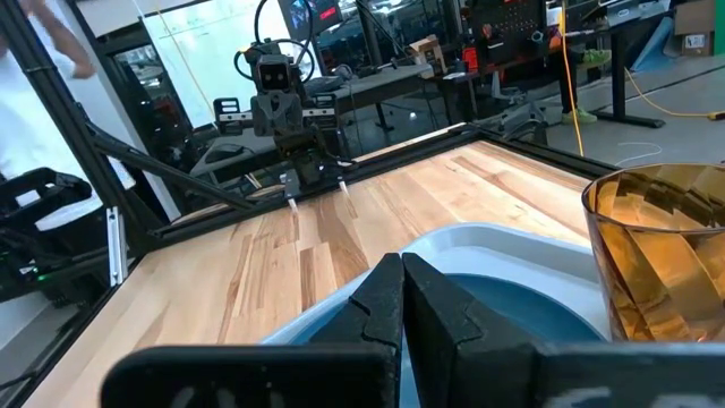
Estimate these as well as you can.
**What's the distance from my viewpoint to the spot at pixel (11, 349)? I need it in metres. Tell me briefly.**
The camera is 2.341m from the spot at pixel (11, 349).

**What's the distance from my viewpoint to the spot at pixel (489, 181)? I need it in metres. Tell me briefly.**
The camera is 0.578m from the spot at pixel (489, 181).

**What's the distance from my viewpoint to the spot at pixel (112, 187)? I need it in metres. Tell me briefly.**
The camera is 0.669m from the spot at pixel (112, 187).

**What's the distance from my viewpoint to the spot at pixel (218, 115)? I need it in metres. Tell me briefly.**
The camera is 0.554m from the spot at pixel (218, 115).

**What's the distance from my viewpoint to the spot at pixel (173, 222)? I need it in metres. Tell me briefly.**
The camera is 0.828m from the spot at pixel (173, 222).

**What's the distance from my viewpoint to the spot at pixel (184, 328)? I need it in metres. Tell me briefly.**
The camera is 0.445m from the spot at pixel (184, 328).

